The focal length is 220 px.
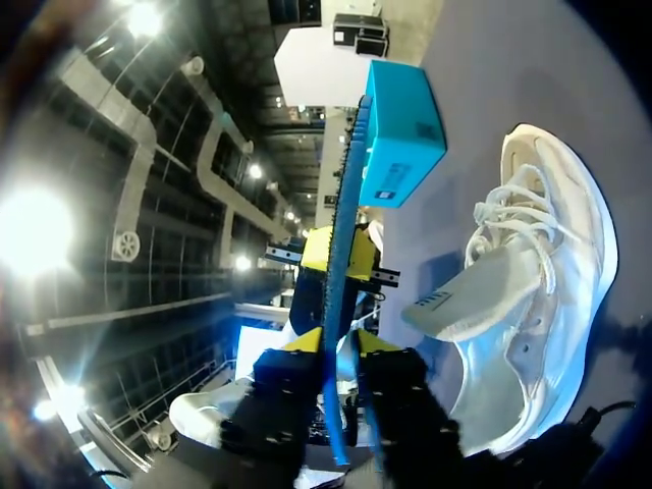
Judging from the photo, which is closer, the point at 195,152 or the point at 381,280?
the point at 381,280

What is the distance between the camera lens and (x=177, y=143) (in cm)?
372.7

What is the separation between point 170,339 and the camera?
156.97 inches

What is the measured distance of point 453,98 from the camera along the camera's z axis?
11.15 inches

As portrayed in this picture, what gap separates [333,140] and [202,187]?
461.5 centimetres

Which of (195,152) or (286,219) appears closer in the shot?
(195,152)

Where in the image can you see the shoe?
(539,265)

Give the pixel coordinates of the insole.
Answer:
(347, 204)

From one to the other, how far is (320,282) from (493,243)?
0.521 ft

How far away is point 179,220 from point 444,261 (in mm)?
5951

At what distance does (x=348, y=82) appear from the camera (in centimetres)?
394.2

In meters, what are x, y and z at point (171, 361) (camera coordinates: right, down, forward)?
(-4.555, 2.994, 3.861)

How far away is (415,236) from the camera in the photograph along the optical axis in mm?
536

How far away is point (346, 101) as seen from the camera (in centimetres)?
465.6

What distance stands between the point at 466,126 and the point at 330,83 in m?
5.355

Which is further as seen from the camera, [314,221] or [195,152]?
[314,221]

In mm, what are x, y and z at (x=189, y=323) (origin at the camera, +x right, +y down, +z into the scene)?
(-4271, 2077, 4749)

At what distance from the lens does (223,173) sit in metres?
5.776

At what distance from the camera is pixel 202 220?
5.161 m
